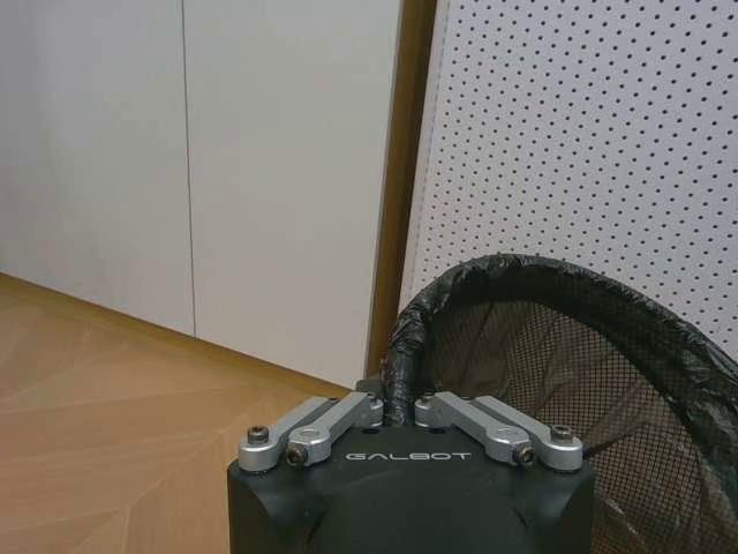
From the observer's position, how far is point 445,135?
24.86 inches

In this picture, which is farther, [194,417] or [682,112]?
[194,417]

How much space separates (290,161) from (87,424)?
57.5 cm

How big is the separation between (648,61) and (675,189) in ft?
0.498

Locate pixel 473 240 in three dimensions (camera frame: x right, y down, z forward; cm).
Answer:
(14.8, -6.1, 65.8)

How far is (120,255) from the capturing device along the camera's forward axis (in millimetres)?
1011

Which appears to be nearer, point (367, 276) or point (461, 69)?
point (461, 69)

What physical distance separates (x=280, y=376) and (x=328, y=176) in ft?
1.482

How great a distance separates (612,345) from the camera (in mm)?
283

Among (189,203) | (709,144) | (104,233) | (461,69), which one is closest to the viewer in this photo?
(709,144)

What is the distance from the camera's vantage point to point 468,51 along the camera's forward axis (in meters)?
0.588

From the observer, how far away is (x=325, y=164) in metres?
0.747

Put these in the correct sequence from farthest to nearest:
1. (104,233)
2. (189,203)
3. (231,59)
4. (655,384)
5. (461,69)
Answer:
(104,233) → (189,203) → (231,59) → (461,69) → (655,384)

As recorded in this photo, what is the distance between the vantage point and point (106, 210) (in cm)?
98.6

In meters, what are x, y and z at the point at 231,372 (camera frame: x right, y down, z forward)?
(-0.300, 0.192, 0.968)

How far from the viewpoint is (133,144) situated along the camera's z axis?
90.1 cm

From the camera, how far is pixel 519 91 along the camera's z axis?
57.8 cm

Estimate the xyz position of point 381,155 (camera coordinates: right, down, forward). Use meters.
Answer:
(0.015, -0.197, 0.703)

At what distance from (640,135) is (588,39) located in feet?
0.425

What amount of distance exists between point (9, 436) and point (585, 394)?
874 millimetres

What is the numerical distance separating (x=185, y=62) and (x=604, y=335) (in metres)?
0.821

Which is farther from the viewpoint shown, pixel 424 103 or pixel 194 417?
pixel 194 417

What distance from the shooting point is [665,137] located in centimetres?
52.9
